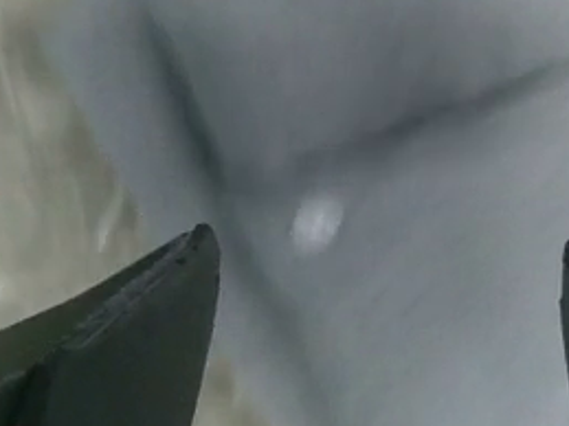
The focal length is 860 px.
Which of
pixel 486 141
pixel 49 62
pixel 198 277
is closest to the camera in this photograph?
pixel 198 277

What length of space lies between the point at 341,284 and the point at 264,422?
4.6cm

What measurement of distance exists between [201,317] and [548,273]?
16.0 cm

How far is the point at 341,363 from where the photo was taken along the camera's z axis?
255 millimetres

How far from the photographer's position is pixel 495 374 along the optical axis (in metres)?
0.28

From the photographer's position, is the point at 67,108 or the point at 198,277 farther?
the point at 67,108

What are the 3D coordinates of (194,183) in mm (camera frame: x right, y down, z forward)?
(-21, -8, 217)

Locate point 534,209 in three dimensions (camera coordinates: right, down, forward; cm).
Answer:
(7.7, -0.1, 25.8)

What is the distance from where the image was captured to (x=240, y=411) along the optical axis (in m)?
0.25

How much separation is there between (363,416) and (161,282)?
6.19 inches

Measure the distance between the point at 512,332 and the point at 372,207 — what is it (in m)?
0.07

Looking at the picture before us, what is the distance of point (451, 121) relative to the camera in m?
0.23

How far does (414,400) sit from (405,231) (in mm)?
61

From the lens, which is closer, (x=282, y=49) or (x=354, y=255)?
(x=282, y=49)

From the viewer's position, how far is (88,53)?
0.643 ft

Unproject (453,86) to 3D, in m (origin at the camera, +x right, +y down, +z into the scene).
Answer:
(0.046, -0.035, 0.231)

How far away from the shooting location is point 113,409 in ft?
0.35

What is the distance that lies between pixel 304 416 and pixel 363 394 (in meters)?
0.02

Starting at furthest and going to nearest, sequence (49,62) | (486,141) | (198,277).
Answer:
(486,141)
(49,62)
(198,277)

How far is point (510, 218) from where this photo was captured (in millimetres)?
256

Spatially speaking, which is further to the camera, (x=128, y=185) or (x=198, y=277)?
(x=128, y=185)

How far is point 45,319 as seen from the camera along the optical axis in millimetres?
110

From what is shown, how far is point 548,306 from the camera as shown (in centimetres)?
27.7
